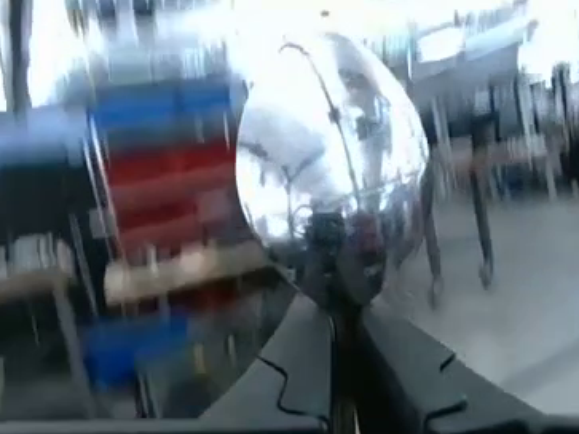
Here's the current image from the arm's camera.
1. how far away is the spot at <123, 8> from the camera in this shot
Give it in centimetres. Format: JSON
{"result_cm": 377.7}
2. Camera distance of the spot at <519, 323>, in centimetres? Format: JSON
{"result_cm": 307.2}
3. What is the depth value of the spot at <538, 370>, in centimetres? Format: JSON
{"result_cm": 249.1}
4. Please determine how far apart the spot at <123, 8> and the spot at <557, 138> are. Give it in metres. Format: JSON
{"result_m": 3.776}
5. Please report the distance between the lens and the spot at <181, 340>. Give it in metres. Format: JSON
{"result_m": 2.530}
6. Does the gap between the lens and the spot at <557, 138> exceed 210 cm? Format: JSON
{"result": true}
